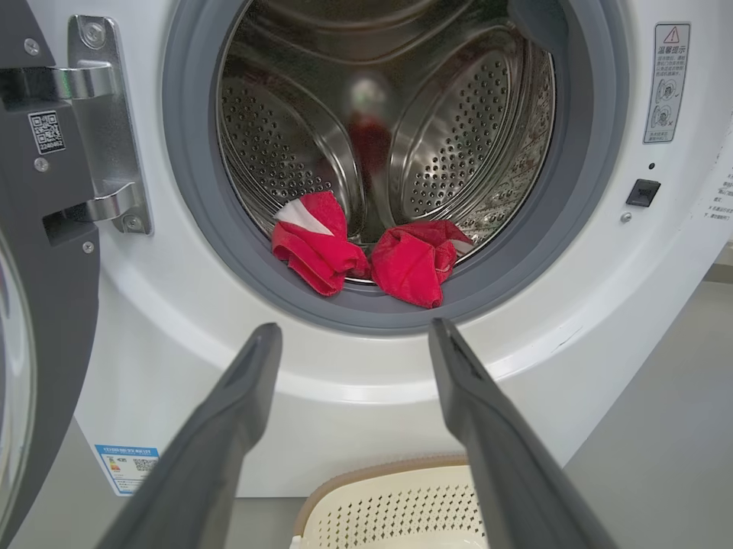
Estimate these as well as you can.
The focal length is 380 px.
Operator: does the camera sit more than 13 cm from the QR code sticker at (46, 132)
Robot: yes
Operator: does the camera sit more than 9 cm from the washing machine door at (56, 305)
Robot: yes
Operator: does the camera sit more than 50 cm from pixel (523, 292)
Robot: no
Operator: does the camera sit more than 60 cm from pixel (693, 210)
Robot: no
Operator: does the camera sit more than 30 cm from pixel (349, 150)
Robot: yes
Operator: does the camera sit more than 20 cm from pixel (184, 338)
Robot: yes
